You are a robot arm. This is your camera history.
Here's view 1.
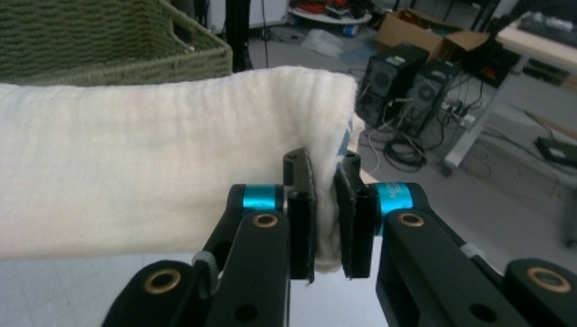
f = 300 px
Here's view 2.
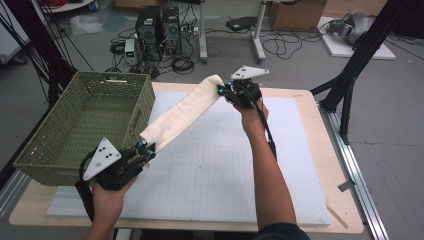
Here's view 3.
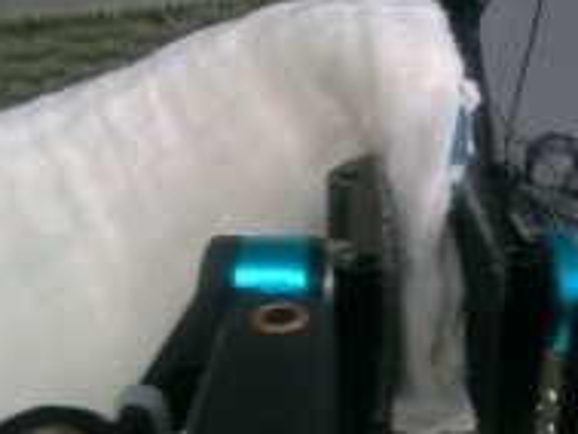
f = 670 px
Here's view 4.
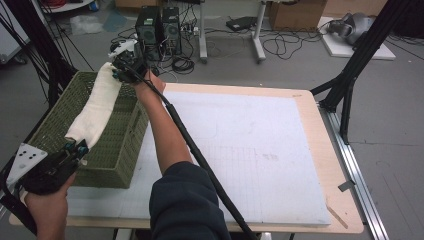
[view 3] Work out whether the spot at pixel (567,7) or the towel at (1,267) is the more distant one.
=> the spot at pixel (567,7)
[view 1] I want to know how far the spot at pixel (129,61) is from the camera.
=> 51.5 centimeters
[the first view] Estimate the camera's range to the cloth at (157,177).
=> 13.7 centimeters
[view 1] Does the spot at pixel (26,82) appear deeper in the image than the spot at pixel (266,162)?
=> yes
